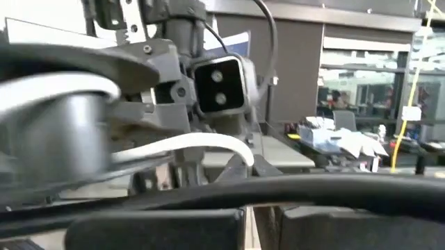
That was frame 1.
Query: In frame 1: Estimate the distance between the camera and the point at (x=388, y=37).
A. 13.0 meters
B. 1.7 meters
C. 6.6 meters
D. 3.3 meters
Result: D
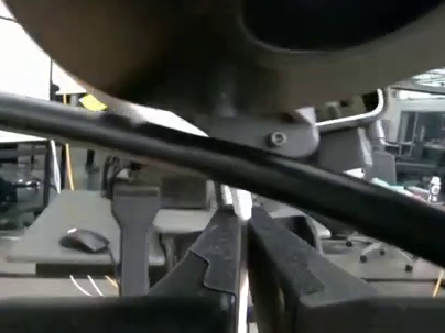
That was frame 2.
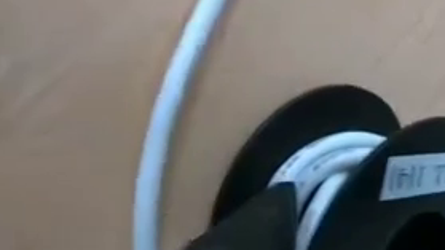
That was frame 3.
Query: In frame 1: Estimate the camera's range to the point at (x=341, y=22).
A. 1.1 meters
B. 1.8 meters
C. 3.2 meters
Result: C
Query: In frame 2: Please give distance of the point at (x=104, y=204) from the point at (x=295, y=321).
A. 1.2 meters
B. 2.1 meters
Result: A
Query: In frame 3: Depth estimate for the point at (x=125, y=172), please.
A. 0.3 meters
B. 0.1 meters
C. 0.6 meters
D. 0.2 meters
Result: B
